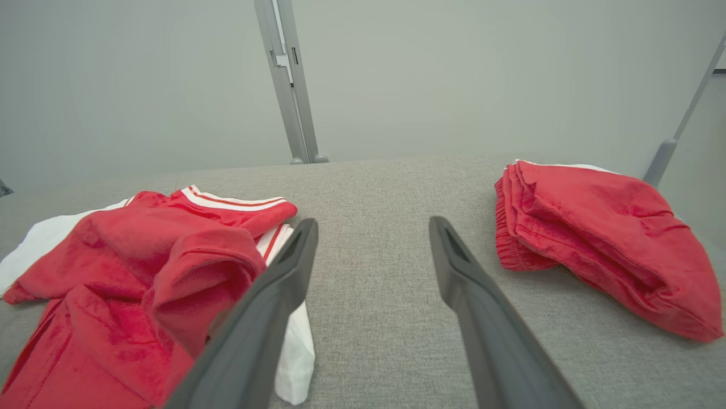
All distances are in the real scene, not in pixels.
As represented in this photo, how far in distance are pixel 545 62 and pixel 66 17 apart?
1.094 m

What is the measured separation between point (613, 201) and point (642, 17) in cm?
63.2

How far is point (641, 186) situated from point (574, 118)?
21.51 inches

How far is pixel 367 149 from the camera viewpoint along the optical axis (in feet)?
2.485

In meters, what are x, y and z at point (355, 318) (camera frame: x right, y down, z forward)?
(-0.004, 0.083, 0.202)

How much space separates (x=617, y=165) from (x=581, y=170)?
0.694 m

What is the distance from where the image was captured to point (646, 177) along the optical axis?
2.499 feet

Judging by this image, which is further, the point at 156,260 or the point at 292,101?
the point at 292,101

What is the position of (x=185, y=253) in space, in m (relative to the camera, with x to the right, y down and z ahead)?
(-0.088, 0.025, 0.139)

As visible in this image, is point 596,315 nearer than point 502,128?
Yes

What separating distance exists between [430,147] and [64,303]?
722 mm

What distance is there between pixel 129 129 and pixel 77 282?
27.24 inches

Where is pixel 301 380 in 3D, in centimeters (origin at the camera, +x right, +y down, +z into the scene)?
(-3.5, 10.6, 16.6)

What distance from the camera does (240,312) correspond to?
69 millimetres

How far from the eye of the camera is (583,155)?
735 mm

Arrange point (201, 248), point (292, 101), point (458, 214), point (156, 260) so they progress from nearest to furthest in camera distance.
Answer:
point (201, 248) < point (156, 260) < point (458, 214) < point (292, 101)

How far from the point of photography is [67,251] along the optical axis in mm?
230

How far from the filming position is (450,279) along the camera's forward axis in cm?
8.2

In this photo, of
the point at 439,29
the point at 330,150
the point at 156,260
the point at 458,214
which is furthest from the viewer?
the point at 330,150

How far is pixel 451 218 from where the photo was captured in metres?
0.286

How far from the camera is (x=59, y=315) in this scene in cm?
19.6

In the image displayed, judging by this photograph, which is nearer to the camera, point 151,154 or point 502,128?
point 502,128

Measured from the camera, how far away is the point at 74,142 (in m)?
0.753
